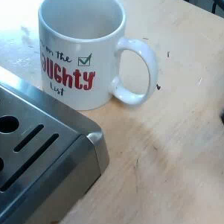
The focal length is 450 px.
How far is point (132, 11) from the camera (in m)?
0.58
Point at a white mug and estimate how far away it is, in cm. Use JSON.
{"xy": [82, 42], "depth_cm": 38.9}
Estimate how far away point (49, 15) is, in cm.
42.6
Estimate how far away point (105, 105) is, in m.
0.47
